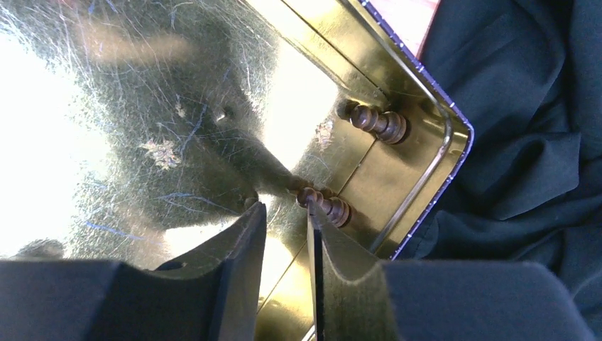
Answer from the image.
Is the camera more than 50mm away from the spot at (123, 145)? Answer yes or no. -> Yes.
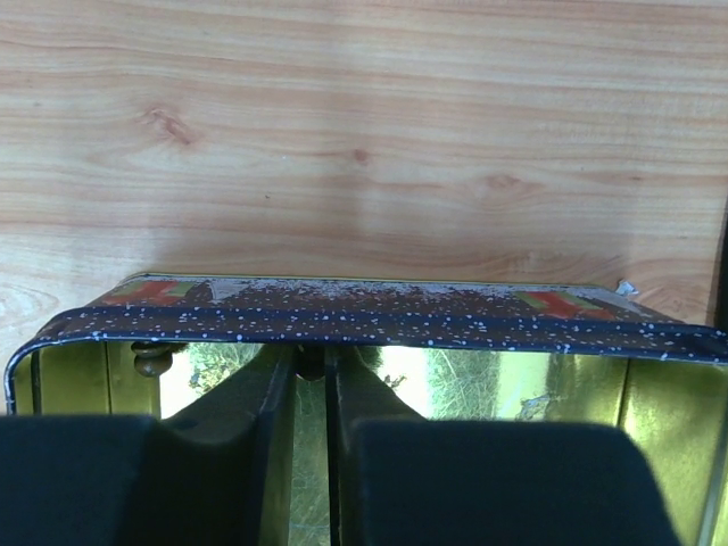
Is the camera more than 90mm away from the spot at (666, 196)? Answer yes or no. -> Yes.
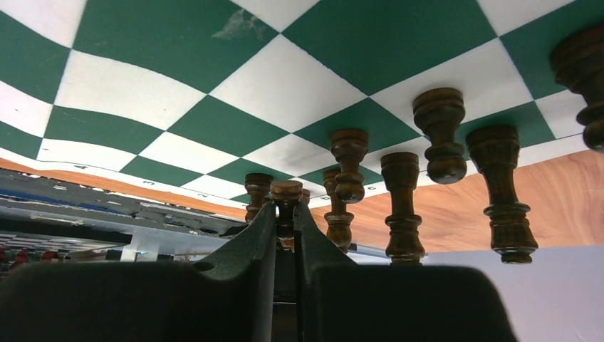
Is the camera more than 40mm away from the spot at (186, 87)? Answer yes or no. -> Yes.
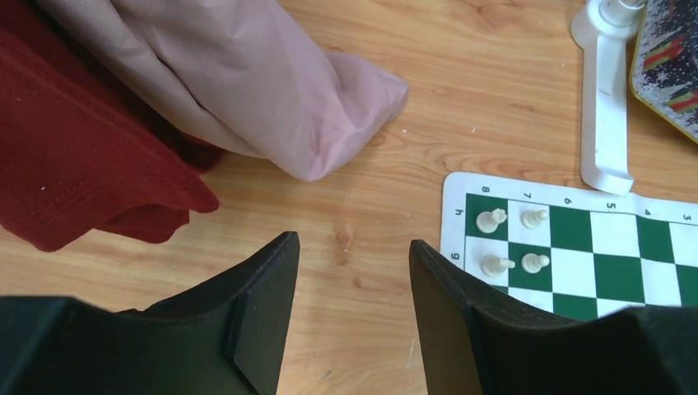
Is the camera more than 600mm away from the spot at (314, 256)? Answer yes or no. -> No.
